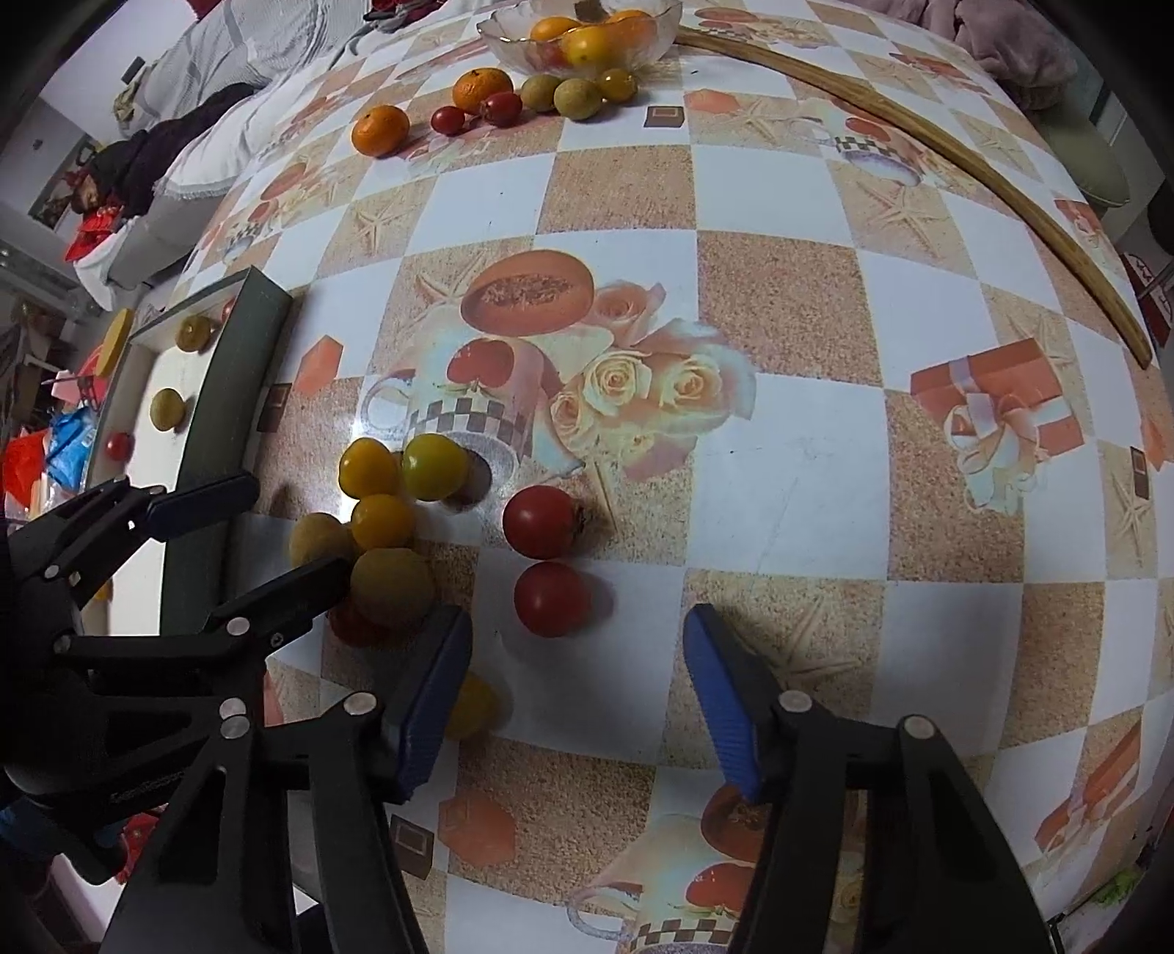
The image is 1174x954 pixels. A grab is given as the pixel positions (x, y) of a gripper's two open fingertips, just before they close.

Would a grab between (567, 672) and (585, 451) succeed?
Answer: Yes

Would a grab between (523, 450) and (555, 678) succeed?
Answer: Yes

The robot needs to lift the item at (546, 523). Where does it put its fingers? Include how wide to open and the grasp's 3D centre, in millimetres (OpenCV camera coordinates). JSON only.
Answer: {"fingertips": [[481, 564], [625, 553]], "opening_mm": 45, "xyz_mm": [-8, 17, 134]}

